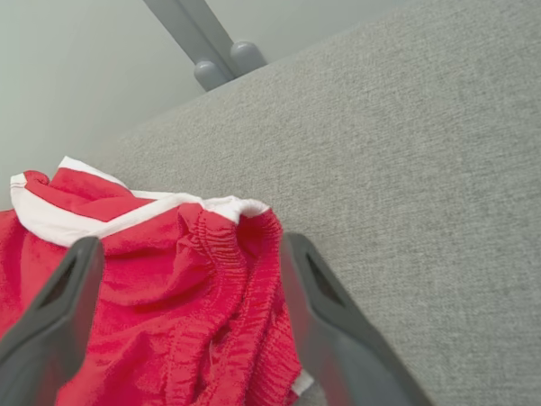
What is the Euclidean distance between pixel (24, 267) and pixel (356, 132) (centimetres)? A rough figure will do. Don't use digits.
twenty-four centimetres

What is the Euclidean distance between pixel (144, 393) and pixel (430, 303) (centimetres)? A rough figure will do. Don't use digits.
twelve centimetres

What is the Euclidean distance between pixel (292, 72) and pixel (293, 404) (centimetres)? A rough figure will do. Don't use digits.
twenty-three centimetres

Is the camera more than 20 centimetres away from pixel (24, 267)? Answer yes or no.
yes

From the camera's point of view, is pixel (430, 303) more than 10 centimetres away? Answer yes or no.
yes

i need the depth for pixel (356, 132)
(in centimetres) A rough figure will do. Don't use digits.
twenty-five centimetres

